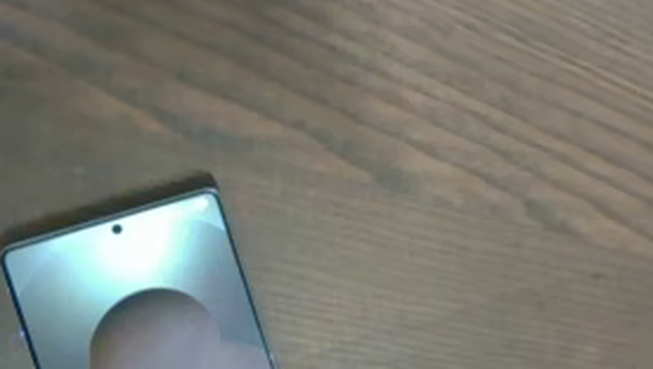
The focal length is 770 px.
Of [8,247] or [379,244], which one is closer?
[8,247]

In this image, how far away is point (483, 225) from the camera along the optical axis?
35.4cm

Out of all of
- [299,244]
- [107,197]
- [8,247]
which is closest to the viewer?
[8,247]

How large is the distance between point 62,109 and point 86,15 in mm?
37

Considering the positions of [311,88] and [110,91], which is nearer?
[110,91]

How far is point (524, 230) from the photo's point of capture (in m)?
0.363

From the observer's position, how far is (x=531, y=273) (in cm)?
36.2

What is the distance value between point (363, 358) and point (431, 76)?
131mm

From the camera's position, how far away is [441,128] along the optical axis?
353 millimetres

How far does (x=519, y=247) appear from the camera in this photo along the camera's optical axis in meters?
0.361

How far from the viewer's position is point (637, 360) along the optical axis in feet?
1.245

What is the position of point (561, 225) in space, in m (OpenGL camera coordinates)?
(0.118, -0.021, -0.373)

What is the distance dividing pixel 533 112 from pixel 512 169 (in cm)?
3.3

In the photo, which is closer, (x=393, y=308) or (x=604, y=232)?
(x=393, y=308)

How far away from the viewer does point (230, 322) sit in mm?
292

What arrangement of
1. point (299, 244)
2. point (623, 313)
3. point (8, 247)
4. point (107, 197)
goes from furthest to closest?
point (623, 313)
point (299, 244)
point (107, 197)
point (8, 247)

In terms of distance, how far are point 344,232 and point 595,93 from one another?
165mm

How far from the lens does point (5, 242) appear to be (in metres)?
0.276

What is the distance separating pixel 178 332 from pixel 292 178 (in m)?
0.077

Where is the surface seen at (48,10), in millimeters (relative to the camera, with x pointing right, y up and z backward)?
(-100, 63, -293)

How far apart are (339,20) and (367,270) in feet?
0.361

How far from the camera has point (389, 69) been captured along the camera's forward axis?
13.63 inches

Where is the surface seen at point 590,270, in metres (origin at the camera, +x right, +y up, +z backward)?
(0.134, -0.044, -0.376)
